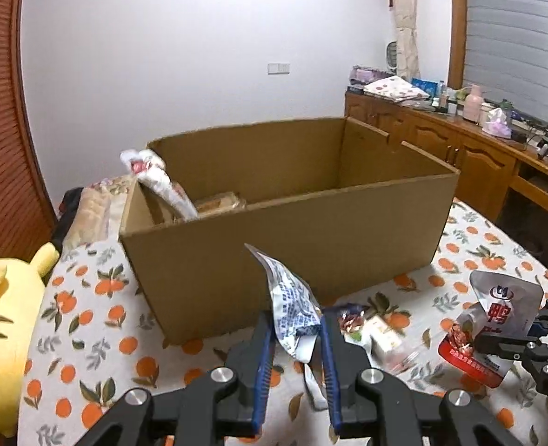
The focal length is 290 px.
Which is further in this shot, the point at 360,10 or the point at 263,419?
the point at 360,10

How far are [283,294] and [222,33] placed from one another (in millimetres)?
2083

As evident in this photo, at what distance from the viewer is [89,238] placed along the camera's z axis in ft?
2.41

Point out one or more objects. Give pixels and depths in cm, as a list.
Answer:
- bread pack [219,202]: 39.7 cm
- cardboard box [284,239]: 20.5 cm
- wooden cabinet [465,142]: 121.1 cm
- white packet [163,188]: 27.4 cm

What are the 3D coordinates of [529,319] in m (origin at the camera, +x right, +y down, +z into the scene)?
(0.186, 0.067, 0.137)

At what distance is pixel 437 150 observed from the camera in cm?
142.9

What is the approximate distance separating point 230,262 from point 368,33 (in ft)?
8.22

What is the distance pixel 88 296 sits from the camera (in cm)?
28.0

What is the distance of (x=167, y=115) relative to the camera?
1.83 m

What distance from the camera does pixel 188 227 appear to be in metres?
0.17

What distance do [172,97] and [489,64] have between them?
2.15 m

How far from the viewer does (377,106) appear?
1845 mm

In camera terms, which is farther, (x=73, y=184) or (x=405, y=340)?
(x=73, y=184)

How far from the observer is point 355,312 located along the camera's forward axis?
0.24 metres

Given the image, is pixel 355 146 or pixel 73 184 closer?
pixel 355 146

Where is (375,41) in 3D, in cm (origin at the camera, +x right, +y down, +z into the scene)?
(81.2, -158.0, 197.8)

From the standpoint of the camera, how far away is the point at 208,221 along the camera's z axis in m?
0.18

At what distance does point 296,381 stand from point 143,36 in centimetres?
209.0
